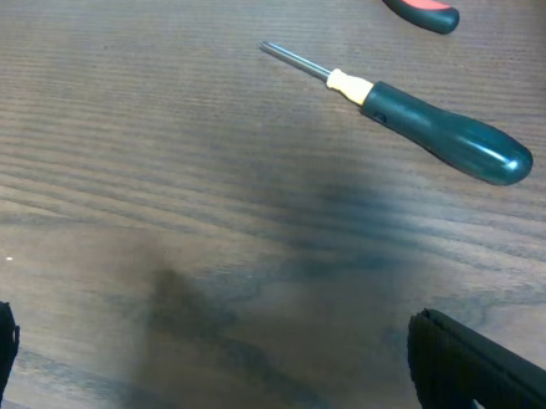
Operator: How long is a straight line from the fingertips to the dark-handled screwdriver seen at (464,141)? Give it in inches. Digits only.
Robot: 6.0
